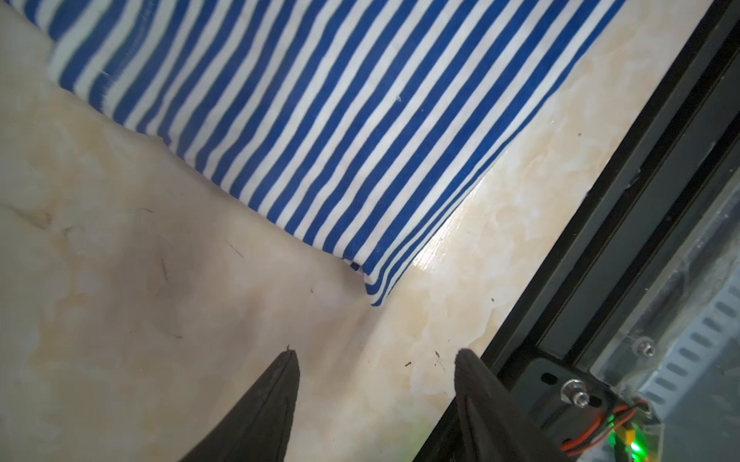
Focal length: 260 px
(1) Along the approach axis, how far is the black frame rail at (x=601, y=239) ahead of the jaws?
A: 0.063 metres
B: 0.034 metres
Solution: A: 0.063 metres
(2) Please say if the black frame rail at (x=601, y=239) is on the left or right of the tool.
A: left
B: right
Solution: B: right
(3) In camera terms, does the TCP go up or down to point at the black frame rail at (x=601, y=239)?
A: up
B: down
Solution: A: up
